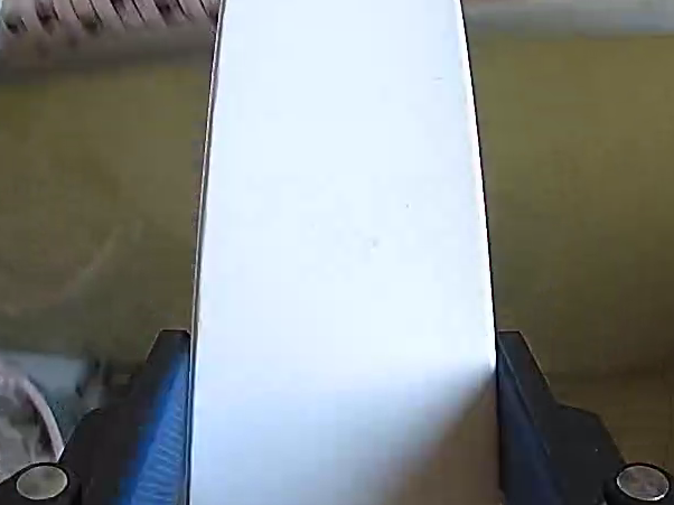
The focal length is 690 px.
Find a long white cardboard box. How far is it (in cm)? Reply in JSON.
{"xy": [347, 248], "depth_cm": 11.2}
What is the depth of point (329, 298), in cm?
10.8
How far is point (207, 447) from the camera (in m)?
0.098
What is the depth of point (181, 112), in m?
0.368
